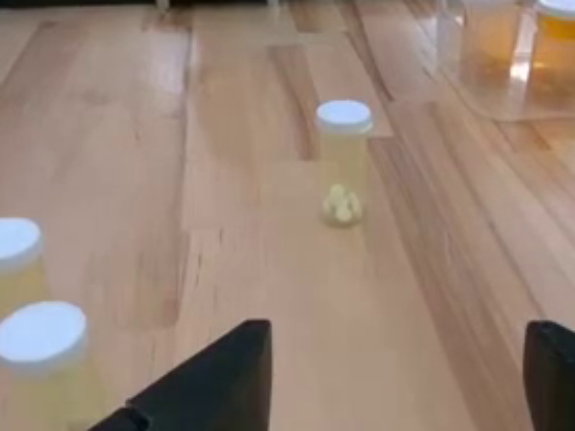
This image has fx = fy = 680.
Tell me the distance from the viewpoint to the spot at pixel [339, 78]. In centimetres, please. It's 52.4 cm away.
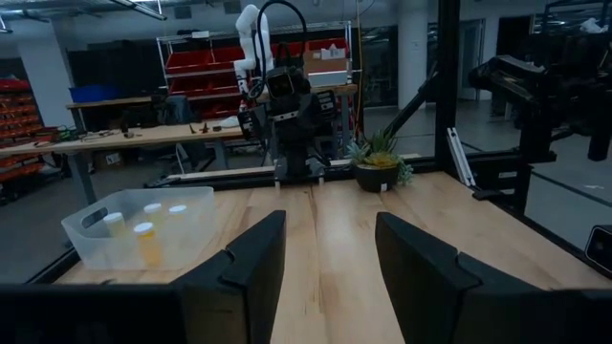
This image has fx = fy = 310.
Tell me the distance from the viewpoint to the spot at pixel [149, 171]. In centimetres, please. It's 364.0 cm away.
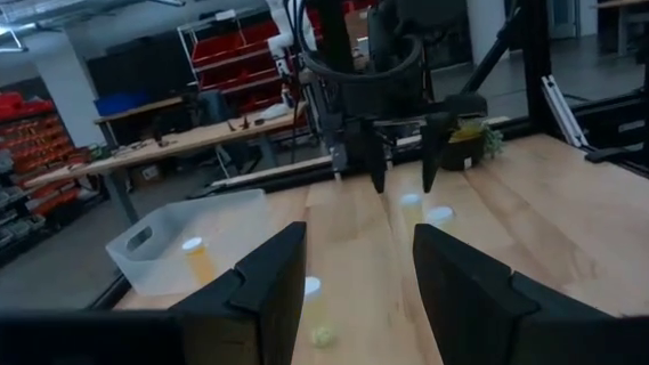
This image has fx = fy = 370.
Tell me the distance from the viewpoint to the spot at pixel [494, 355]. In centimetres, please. It's 6.5 cm away.
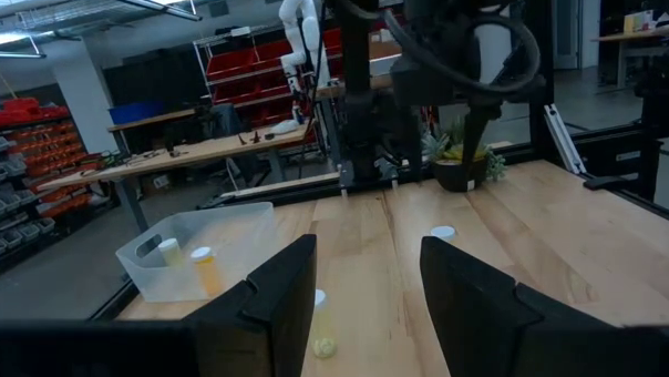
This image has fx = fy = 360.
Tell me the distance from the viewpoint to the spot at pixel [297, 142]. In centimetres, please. It's 242.5 cm away.
